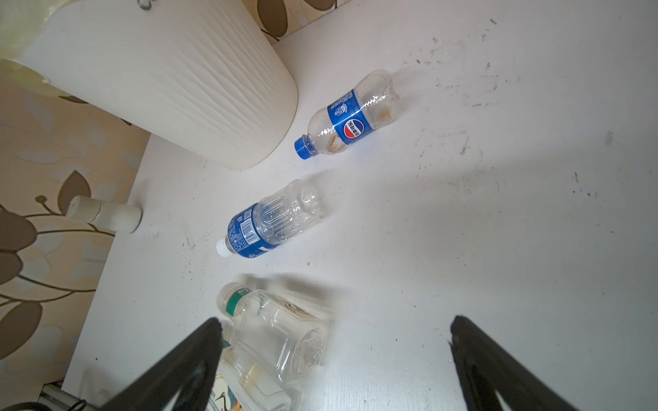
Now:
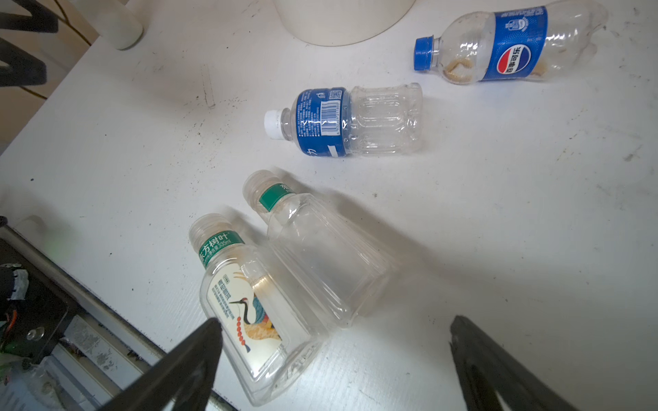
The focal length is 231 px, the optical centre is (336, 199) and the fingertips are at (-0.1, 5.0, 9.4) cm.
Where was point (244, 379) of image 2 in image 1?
out of view
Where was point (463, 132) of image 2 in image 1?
[351, 186]
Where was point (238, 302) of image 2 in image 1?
[220, 398]
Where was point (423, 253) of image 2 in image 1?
[349, 294]
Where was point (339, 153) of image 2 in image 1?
[270, 247]
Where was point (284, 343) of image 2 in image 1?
out of view
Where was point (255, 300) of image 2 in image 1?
[229, 391]
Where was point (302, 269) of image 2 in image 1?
[255, 352]
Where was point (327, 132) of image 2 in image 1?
[251, 241]
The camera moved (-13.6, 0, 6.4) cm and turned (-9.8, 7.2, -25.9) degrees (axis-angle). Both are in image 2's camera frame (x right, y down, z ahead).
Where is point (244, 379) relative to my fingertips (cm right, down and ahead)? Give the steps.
In image 1: out of view, so can't triangulate
Estimated depth ≈ 15.4 cm
Right of the camera ≈ -6.2 cm
Down from the camera ≈ 11.3 cm
Offset = (right, down, depth) − fingertips = (-6.2, 11.3, 15.4) − (-0.1, 5.0, 9.4) = (-6.1, 6.3, 6.0) cm
Between the fingers? no
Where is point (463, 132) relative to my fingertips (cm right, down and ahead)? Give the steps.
In image 1: (351, 186)
Lens distortion: small
With the camera's turn undone = (351, 186) rotated by (9.8, -7.2, 25.9) degrees = (336, 149)
Parallax in x = 336 − 463 = -127 px
Pixels from centre = 336 − 336 = 0 px
Depth = (focal length × move right − pixels from centre × move ahead) ÷ parallax = (231 × (-13.6) − 0 × 6.4) ÷ (-127) = (-3141.6 − 0) ÷ (-127) = -3141.6 ÷ (-127) = 24.7 cm
Right of the camera ≈ 13.5 cm
Down from the camera ≈ -6.7 cm
Offset = (right, down, depth) − fingertips = (13.5, -6.7, 24.7) − (-0.1, 5.0, 9.4) = (13.6, -11.7, 15.3) cm
Between the fingers? no
